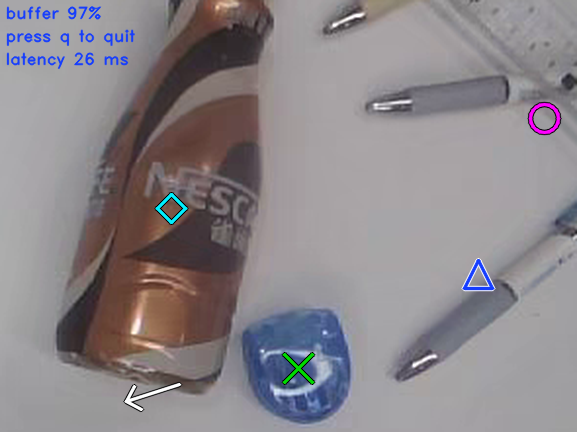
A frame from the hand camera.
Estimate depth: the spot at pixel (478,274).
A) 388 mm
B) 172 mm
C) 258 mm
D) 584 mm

A

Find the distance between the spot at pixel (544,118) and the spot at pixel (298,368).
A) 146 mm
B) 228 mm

A

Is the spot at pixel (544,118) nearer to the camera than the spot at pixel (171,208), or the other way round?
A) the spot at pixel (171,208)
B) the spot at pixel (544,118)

A

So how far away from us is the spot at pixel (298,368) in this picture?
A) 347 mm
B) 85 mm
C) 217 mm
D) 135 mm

A

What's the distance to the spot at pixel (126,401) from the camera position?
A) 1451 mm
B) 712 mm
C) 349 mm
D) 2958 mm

C

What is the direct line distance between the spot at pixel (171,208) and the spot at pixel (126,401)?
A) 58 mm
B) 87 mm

B

